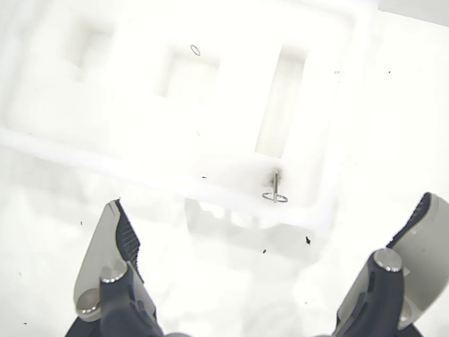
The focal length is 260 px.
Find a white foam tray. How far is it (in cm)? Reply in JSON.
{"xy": [193, 74], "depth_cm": 22.7}
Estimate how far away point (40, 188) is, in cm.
24.2
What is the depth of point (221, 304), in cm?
24.1
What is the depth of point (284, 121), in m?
0.225
